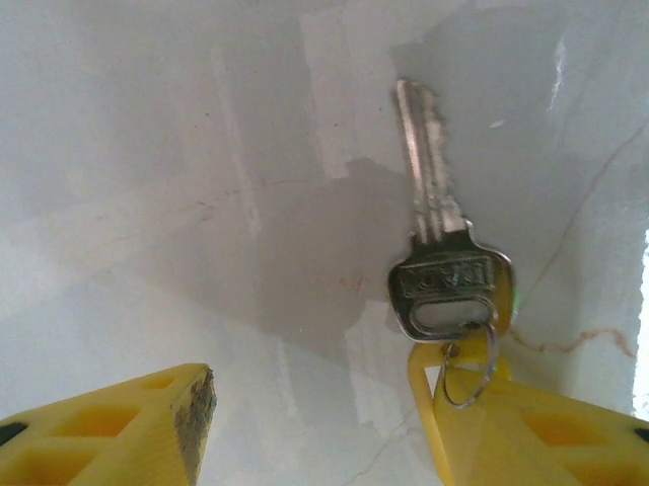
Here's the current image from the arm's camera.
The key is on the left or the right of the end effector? The lateral correction needed for the key is to the right.
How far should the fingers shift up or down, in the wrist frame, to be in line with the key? The up/down offset of the key from the tool axis, in the end effector's frame, is 0.028 meters up.
